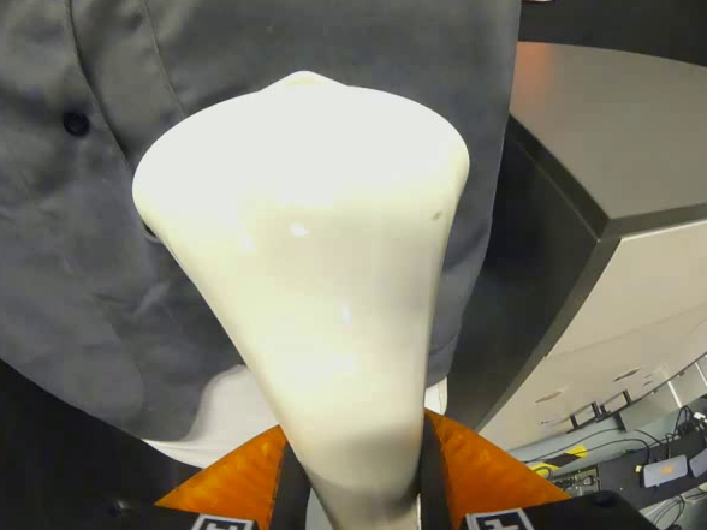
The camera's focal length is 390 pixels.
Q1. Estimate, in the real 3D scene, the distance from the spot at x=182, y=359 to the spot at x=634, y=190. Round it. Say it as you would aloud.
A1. thirty-two centimetres

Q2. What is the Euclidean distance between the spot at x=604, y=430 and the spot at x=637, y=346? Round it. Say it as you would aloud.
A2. one hundred sixteen centimetres

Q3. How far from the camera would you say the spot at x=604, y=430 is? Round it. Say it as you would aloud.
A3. one hundred nine centimetres

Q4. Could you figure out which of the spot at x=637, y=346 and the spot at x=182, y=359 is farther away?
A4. the spot at x=637, y=346

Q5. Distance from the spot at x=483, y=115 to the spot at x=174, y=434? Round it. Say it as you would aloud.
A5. forty centimetres

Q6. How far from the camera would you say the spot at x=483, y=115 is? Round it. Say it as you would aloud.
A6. eighteen centimetres

